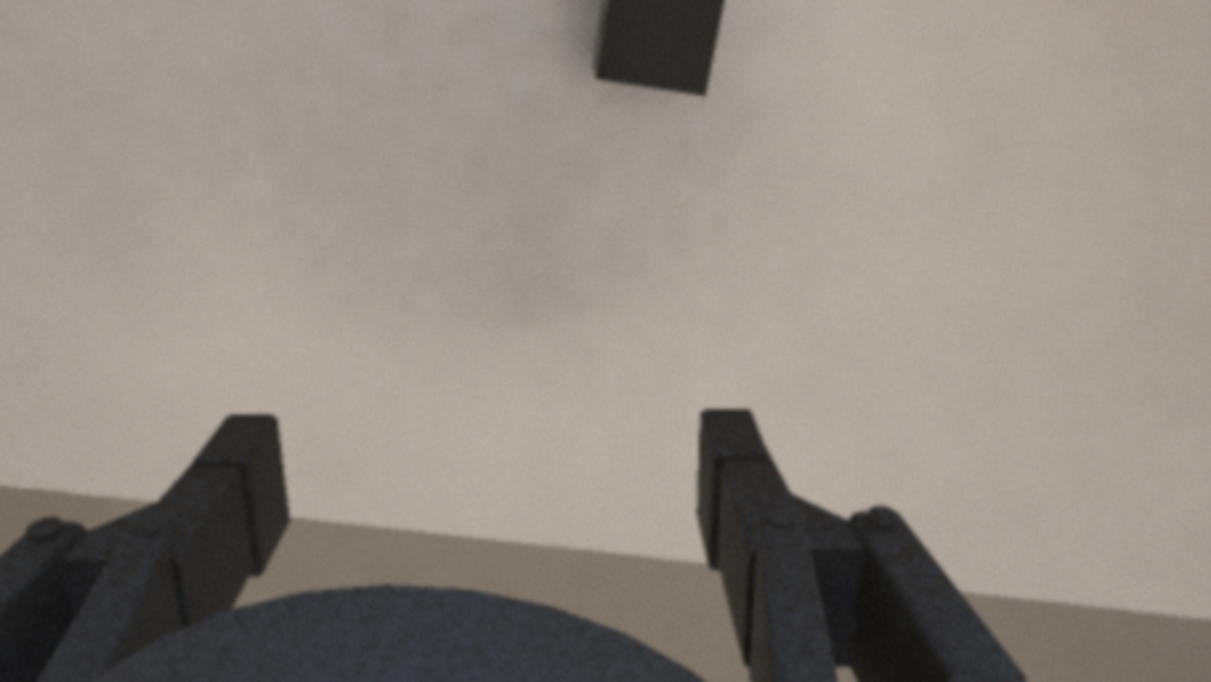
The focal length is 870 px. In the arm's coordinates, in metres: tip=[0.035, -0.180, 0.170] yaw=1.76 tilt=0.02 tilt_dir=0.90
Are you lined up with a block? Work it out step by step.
Block: pixel (657, 27)
Where the gripper would land: (514, 300)
Gap right in the picture ~ 0.036 m
Gap up in the picture ~ 0.077 m
Picture right, in the arm's axes = (cos(yaw), sin(yaw)) = (cos(1.76), sin(1.76)) = (-0.188, 0.982)
Picture up, in the arm's axes = (-sin(yaw), cos(yaw)) = (-0.982, -0.188)
Move = gap right * picture right + gap up * picture up = 0.036 * (-0.188, 0.982) + 0.077 * (-0.982, -0.188) = (-0.082, 0.021) m
Goal = tip + move = (0.035, -0.180) + (-0.082, 0.021) = (-0.047, -0.159) m
Distance to move = sqrt((-0.082)**2 + 0.021**2) = 0.085 m
Lined up (within 0.02 m)? 0.085 >= 0.02, so no
